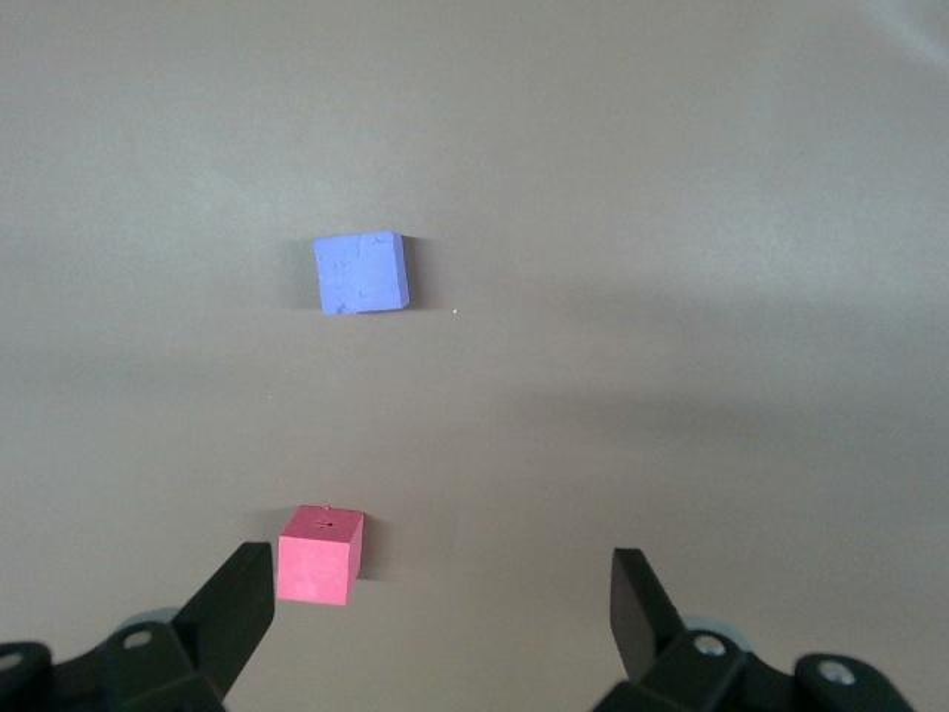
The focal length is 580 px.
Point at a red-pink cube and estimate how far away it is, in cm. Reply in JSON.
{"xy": [321, 554], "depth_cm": 48.3}
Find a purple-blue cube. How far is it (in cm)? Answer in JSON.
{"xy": [361, 275], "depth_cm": 44.1}
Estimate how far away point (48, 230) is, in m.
0.490
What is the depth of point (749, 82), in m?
0.471
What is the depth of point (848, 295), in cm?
50.3
